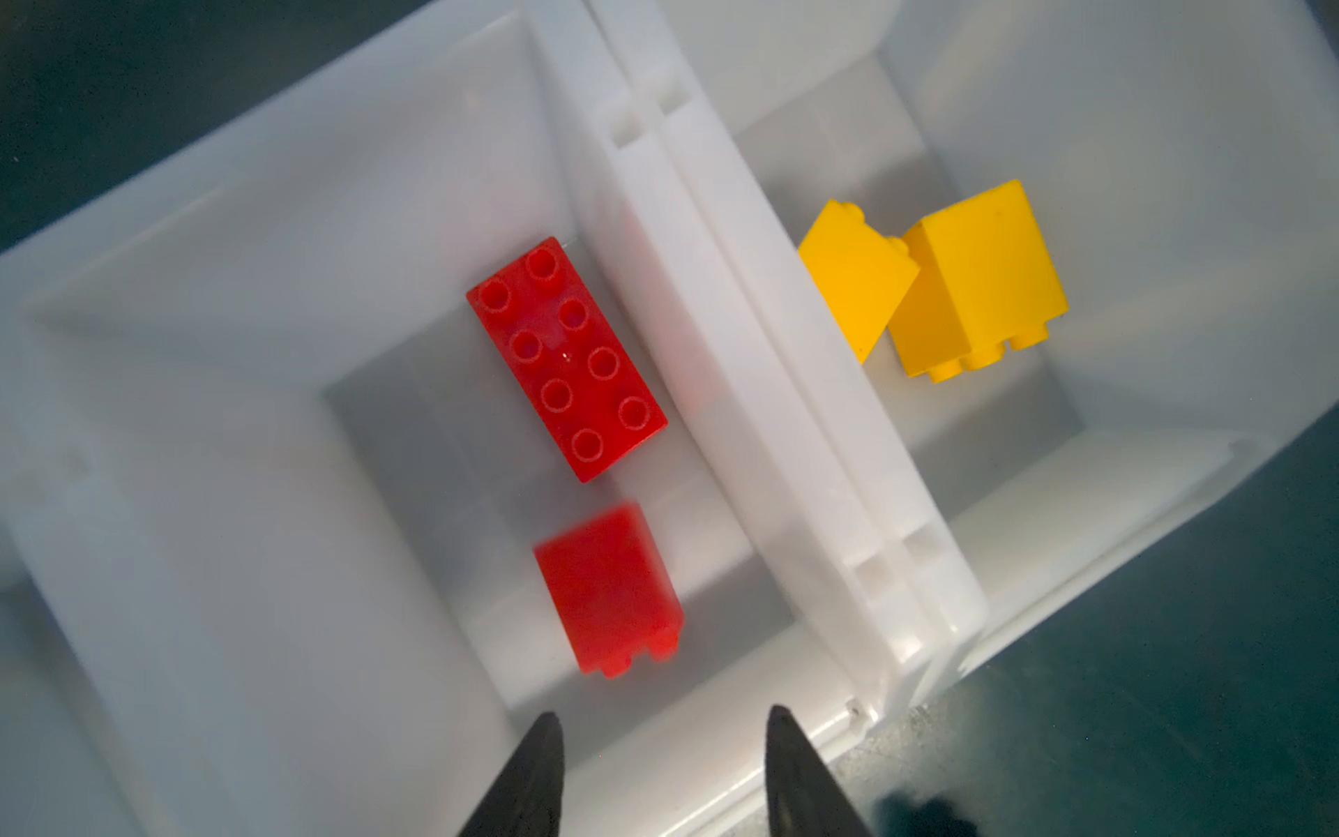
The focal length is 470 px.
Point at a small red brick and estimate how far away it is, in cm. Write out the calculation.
Location: (608, 587)
Endpoints: (559, 617), (666, 573)
Apparent size = √((666 − 559)² + (617 − 573)²) = 116 px
Real size ≈ 3.4 cm
Distance = focal length × real size ÷ apparent size = 470 × 3.4 ÷ 116 = 13.8 cm
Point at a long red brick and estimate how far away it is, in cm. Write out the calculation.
Location: (566, 357)
Endpoints: (509, 265), (626, 454)
Apparent size = √((626 − 509)² + (454 − 265)²) = 222 px
Real size ≈ 6.3 cm
Distance = focal length × real size ÷ apparent size = 470 × 6.3 ÷ 222 = 13.3 cm
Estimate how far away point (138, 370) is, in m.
0.098
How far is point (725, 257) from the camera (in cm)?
8.5
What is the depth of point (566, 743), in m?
0.158
